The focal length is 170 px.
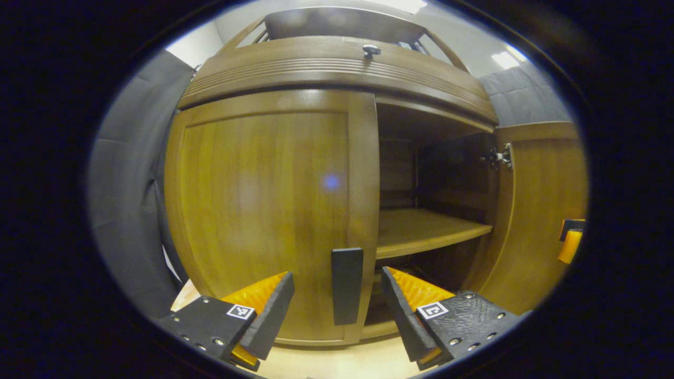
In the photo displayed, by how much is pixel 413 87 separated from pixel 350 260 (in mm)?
261

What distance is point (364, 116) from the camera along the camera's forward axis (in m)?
0.17

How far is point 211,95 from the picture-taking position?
0.15m

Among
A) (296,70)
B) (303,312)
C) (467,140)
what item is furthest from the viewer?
(467,140)

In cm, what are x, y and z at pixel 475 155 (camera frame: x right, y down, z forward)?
(30.8, -9.2, 27.0)

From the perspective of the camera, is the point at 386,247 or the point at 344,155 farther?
the point at 386,247

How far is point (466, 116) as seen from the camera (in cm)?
19.5

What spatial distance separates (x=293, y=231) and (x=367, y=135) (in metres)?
0.15

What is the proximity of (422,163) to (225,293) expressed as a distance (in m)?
0.65

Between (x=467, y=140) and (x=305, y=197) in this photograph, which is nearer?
(x=305, y=197)

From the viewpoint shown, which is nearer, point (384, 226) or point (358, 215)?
point (358, 215)

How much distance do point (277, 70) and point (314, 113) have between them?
0.329 ft

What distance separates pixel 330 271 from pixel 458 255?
35.5 cm

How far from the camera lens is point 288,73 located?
15.9 centimetres

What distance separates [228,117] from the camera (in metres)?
0.16

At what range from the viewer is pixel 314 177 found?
175 millimetres

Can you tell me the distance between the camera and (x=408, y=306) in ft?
0.24

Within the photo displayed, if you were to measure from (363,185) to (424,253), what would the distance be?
484 mm

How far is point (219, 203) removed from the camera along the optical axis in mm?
166

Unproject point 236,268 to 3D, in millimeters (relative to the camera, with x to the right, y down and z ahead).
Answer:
(-132, 116, 174)

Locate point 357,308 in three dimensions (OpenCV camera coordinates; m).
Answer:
(0.028, 0.168, 0.163)

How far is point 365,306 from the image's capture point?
0.641 ft

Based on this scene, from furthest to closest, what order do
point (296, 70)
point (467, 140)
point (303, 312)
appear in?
point (467, 140), point (303, 312), point (296, 70)
